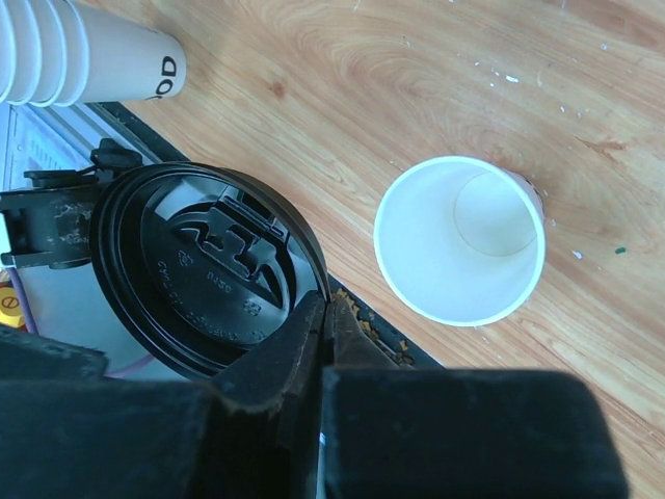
Find which of pixel (x=551, y=331) and pixel (x=660, y=51) lies farther from the camera.

pixel (x=551, y=331)

Find the real distance, not the image one, between pixel (x=648, y=327) and pixel (x=660, y=51). Give it in inches.

approx. 7 inches

From where the camera is, is pixel (x=250, y=325) the more distant one compared to pixel (x=284, y=108)?

no

Tell me the distance from the camera to pixel (x=648, y=327). Give it in inches.

approx. 11 inches

Depth estimate for pixel (x=104, y=241), please. Give it in inches.

approx. 6 inches

If I'm looking through this camera, how far away is pixel (x=42, y=359)? Give it in inches.

approx. 6 inches

